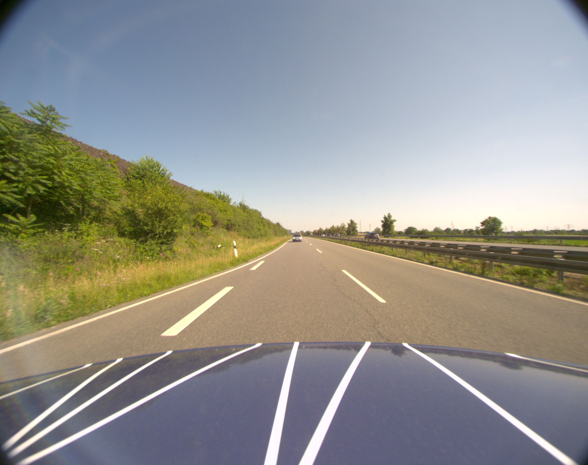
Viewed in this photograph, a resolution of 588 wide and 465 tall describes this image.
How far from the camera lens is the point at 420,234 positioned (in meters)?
42.2

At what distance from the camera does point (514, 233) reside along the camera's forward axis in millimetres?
25368

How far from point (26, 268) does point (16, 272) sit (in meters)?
0.21

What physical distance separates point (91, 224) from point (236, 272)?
7.76 m

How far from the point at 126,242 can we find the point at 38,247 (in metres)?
3.76

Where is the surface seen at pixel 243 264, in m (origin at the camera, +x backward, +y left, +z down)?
(-11.87, 2.85, 1.81)

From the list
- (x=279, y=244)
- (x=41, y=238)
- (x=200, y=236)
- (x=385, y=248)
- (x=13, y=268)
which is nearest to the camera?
(x=13, y=268)

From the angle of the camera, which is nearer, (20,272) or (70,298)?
(70,298)

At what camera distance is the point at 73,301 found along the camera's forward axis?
4758mm

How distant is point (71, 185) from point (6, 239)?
2.92 m

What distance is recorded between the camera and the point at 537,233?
23.6 meters

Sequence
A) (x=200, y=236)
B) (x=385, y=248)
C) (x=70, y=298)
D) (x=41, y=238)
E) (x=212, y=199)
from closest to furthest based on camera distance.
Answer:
(x=70, y=298)
(x=41, y=238)
(x=385, y=248)
(x=200, y=236)
(x=212, y=199)

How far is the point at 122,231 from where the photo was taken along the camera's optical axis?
37.1 feet

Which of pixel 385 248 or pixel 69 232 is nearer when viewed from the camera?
pixel 69 232

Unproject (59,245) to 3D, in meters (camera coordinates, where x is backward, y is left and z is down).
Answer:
(-8.34, 9.15, 0.50)

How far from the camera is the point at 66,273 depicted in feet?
23.6

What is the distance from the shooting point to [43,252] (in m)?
7.10

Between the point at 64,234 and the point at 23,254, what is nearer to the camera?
the point at 23,254

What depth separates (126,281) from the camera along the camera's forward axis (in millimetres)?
6631

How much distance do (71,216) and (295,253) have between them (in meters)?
13.1

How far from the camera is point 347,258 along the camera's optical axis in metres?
13.3

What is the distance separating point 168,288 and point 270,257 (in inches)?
340

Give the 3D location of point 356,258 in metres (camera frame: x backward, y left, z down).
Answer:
(-13.48, -3.96, 1.64)
